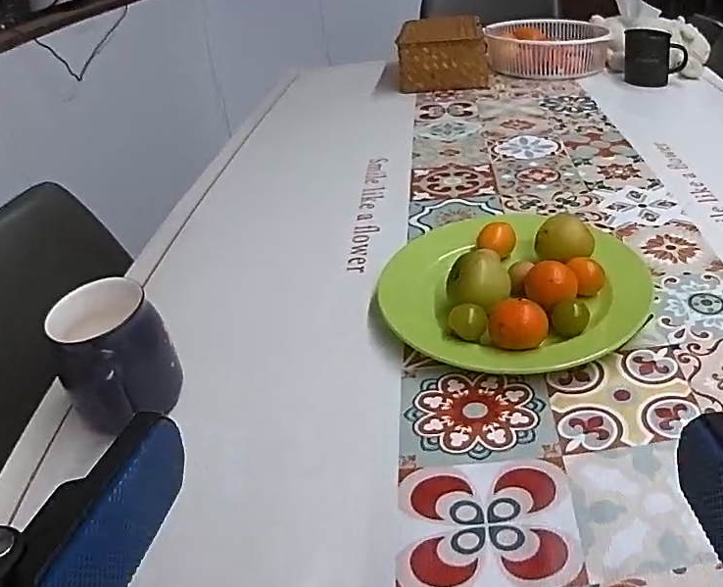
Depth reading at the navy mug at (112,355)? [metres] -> 0.366 metres
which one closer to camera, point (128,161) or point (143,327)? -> point (143,327)
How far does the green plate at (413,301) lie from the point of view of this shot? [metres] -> 0.473 metres
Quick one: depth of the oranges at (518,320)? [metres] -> 0.395 metres
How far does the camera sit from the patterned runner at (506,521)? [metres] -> 0.308 metres
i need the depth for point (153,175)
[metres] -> 1.586 metres
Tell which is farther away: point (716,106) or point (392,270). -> point (716,106)
